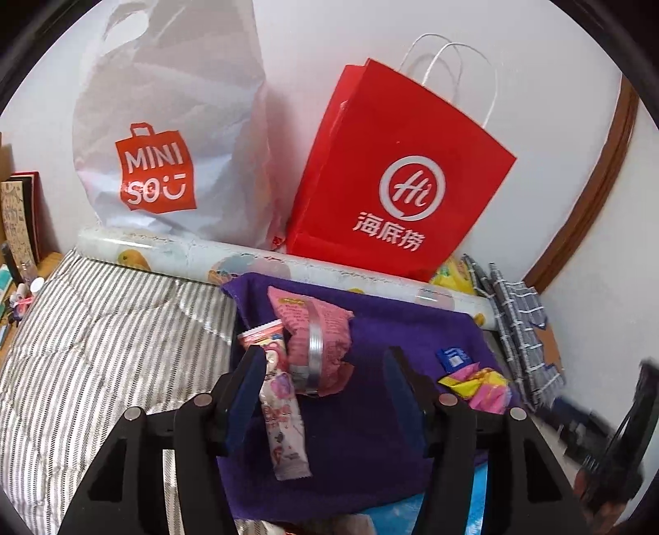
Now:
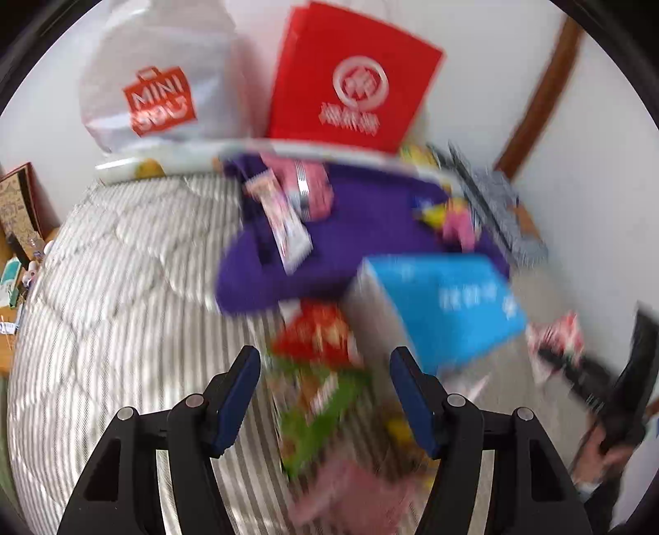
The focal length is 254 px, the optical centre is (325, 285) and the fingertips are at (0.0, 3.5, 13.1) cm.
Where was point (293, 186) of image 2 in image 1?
[302, 353]
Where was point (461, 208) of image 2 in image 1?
[499, 382]
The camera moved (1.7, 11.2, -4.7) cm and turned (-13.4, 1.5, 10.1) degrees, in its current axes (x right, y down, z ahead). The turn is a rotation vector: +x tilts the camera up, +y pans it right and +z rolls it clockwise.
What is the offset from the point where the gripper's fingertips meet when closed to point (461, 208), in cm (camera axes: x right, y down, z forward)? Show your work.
In image 1: (499, 382)
Lens distortion: too large to triangulate
Depth by eye ~ 26.5 cm
Right of the camera ~ 16.6 cm
Down from the camera ~ -9.4 cm
From the fingertips = (right, down, depth) - fingertips = (16.6, -9.4, 26.5) - (0.0, 3.5, 13.1) = (16.6, -12.9, 13.4) cm
Would closing now pinch that exact spot? no
